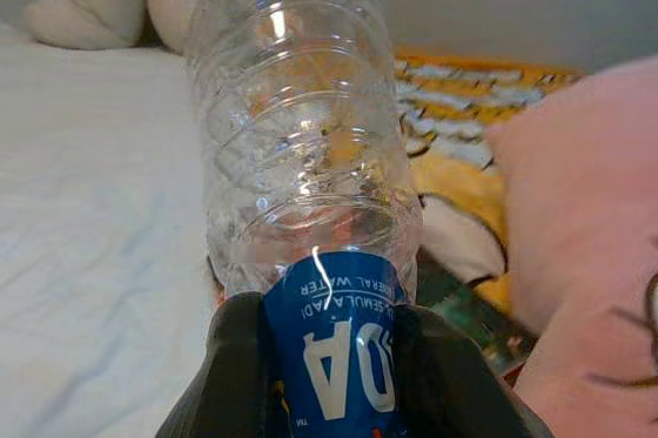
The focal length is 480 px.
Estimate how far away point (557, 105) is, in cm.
33.5
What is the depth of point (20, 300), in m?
0.32
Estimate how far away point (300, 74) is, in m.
0.12
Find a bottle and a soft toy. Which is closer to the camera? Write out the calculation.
Bottle: at (313, 204), depth: about 10.7 cm
Soft toy: at (73, 24), depth: about 98.3 cm
Comparison: 10.7 < 98.3
Closer to the camera: bottle
